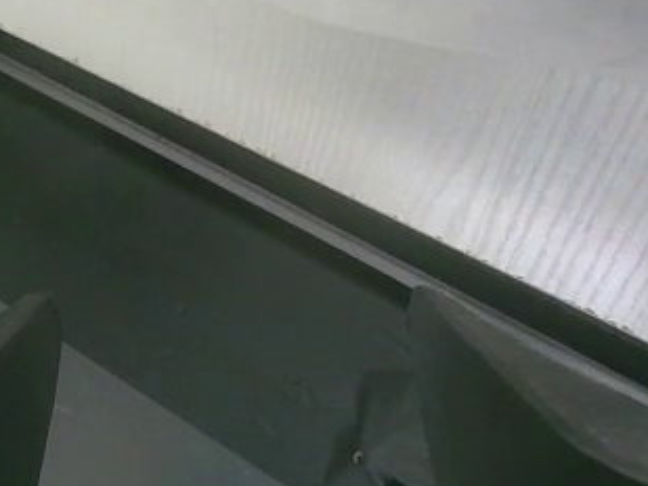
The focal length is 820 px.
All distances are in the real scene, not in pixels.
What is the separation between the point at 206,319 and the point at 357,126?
124 millimetres

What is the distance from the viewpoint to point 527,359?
0.364 ft

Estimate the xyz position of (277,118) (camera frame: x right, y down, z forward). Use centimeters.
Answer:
(-1.5, -3.9, 25.6)

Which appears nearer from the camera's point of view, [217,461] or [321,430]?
[321,430]

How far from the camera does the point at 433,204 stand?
249 mm

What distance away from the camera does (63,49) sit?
0.283m

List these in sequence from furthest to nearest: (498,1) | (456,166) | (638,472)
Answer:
(456,166) > (498,1) > (638,472)

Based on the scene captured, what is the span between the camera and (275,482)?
386 mm

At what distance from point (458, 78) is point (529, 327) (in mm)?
84

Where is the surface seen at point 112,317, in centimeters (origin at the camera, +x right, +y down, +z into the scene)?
(-9.7, 3.4, 36.7)

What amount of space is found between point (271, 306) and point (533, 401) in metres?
0.217

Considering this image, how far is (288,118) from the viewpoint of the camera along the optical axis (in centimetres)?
25.4

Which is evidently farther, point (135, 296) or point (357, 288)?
point (135, 296)

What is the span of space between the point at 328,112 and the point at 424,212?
1.65 inches

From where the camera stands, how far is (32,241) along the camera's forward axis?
1.192ft

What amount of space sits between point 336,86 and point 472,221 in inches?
2.19

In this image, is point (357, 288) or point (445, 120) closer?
point (445, 120)

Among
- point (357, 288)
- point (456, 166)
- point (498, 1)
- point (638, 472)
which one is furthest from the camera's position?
point (357, 288)

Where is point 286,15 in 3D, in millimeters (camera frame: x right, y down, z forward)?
(-11, -65, 233)

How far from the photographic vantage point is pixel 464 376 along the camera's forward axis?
0.392ft

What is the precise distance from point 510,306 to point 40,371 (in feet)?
0.539

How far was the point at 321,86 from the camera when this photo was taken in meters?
0.241

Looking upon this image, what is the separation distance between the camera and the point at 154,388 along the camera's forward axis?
38.5cm
